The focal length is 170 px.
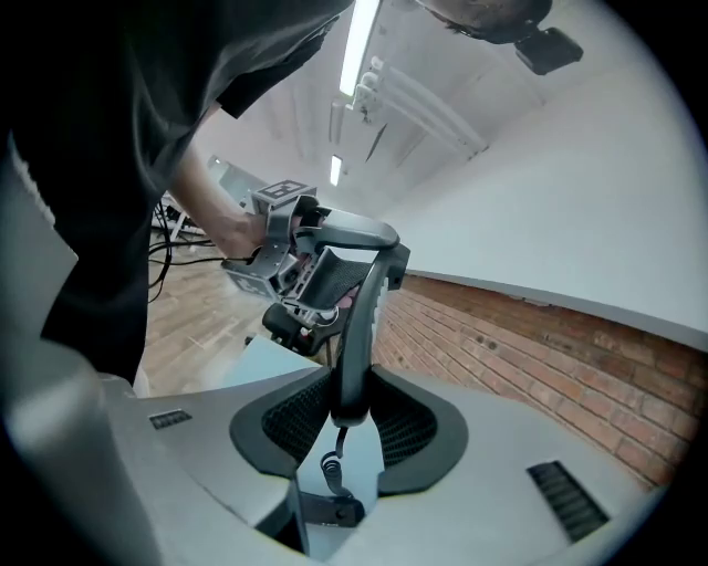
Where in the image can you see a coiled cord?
(330, 470)

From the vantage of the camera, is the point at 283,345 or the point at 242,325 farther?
the point at 242,325

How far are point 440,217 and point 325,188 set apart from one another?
9.656 ft

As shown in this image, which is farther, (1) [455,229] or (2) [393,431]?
(1) [455,229]

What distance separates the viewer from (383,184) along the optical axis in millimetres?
2621

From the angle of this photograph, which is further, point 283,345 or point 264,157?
point 264,157

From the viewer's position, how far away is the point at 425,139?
1.508 meters

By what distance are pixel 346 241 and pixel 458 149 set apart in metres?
1.994

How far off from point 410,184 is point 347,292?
2.772 meters

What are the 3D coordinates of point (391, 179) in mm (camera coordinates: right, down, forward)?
(591, -1673, 2440)

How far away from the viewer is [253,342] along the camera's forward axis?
19.80 inches

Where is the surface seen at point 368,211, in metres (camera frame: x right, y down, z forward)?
(0.322, -1.610, 3.634)

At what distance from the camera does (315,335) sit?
1428 mm

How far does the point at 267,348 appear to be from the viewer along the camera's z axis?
0.519 metres

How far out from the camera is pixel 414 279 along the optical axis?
4.592 ft

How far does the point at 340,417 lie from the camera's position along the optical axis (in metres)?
0.084

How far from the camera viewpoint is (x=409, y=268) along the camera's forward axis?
1295 mm

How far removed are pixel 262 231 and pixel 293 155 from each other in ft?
11.651
